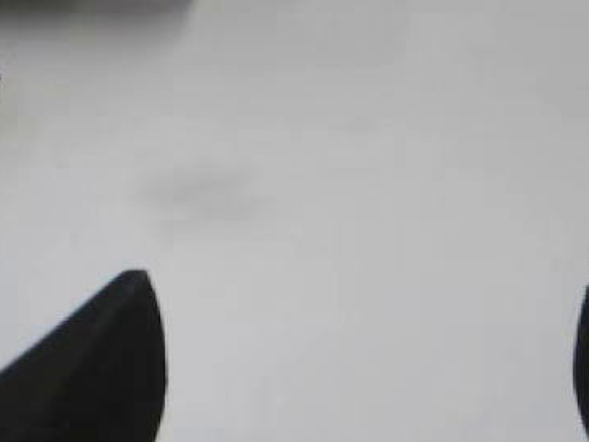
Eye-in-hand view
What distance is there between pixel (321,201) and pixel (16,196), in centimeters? ~14.2 cm.
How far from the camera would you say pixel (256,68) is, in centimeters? ~42.1 cm.
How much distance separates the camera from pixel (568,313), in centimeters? ~34.8 cm.
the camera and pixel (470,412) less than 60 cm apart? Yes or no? Yes.
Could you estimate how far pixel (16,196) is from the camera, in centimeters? ~39.1 cm.
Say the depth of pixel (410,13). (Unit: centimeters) ~43.5 cm.
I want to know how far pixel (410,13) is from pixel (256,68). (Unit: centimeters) ~9.3 cm.
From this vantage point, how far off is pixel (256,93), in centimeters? ~41.3 cm.
